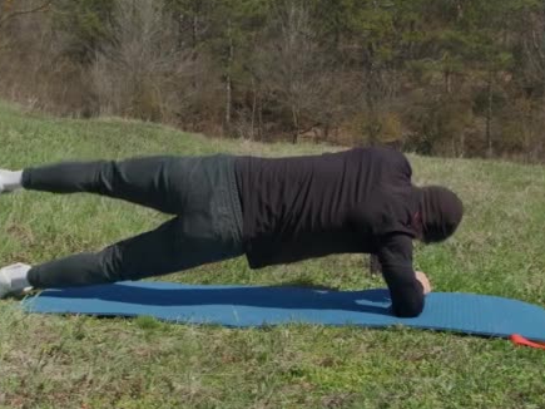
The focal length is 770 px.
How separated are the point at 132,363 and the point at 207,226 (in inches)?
36.9

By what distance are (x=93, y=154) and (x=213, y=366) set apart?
30.4 feet

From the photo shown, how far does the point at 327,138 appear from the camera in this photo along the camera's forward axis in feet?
124

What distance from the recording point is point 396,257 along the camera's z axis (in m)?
4.27

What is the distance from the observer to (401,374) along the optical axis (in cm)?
377

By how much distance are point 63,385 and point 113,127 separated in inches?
608

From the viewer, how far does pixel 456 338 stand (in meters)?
4.31

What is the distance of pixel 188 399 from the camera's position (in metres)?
3.28

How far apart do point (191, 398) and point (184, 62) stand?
113ft

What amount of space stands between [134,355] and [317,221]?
1.25m

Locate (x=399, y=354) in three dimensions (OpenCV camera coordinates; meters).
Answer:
(0.66, 0.78, 4.04)

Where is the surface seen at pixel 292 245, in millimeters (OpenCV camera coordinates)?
(113, 232, 4398)

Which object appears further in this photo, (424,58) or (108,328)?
(424,58)

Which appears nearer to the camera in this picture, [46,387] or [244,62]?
[46,387]

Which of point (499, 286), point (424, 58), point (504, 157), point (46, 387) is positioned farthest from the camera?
point (424, 58)

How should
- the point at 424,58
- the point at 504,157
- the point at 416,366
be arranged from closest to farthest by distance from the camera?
the point at 416,366
the point at 504,157
the point at 424,58

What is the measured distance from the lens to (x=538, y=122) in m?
35.3

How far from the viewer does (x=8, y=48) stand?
29.6 m

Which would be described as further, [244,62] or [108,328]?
[244,62]

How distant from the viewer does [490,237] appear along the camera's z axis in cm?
825

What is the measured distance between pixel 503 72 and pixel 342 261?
34.6 meters

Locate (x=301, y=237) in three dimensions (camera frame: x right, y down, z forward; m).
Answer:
(0.16, 0.19, 4.35)

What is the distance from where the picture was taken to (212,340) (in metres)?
4.09
